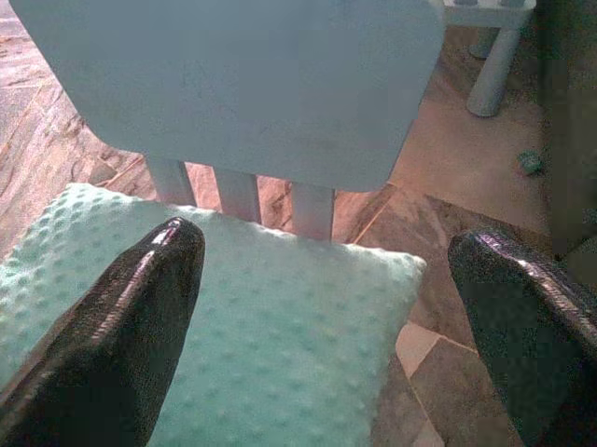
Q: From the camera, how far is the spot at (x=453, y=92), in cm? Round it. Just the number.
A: 109
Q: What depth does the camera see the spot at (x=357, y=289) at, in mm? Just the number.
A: 340
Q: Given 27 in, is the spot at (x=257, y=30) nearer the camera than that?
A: yep
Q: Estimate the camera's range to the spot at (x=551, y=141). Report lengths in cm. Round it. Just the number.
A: 82
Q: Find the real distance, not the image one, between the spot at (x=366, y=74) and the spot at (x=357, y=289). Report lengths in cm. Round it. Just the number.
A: 18
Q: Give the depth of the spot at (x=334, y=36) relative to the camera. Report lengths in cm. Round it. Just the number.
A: 28
